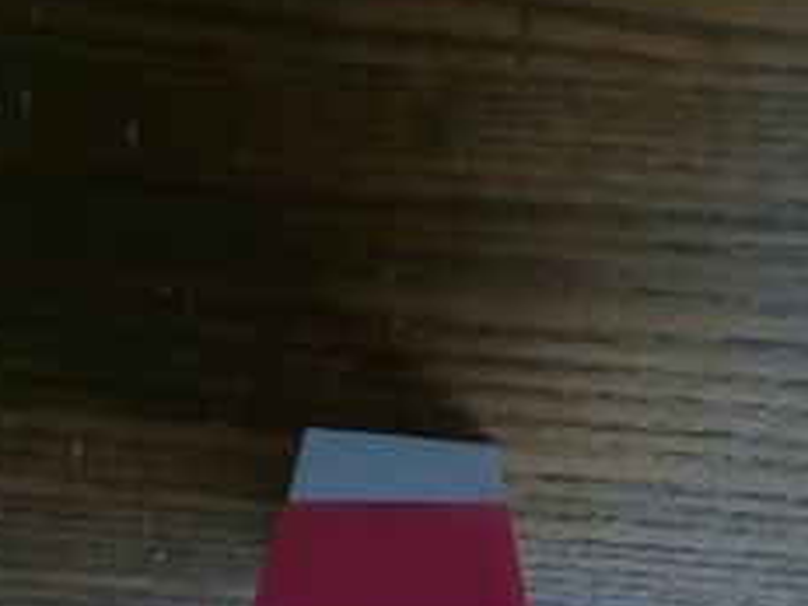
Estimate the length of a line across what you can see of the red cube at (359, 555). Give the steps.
True size ≈ 2.6 cm
Edges: (267, 565), (514, 539)
Size in the image = √((514 − 267)² + (565 − 539)²) = 248 px
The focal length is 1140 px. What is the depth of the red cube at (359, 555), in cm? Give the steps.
Distance from the camera = focal length × true size ÷ size in the image = 1140 × 2.6 ÷ 248 = 12.0 cm
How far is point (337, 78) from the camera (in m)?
0.136
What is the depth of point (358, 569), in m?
0.114
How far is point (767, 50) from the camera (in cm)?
13.5
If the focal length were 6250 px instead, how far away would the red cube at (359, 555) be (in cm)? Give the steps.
Distance from the camera = focal length × true size ÷ size in the image = 6250 × 2.6 ÷ 248 = 65.5 cm
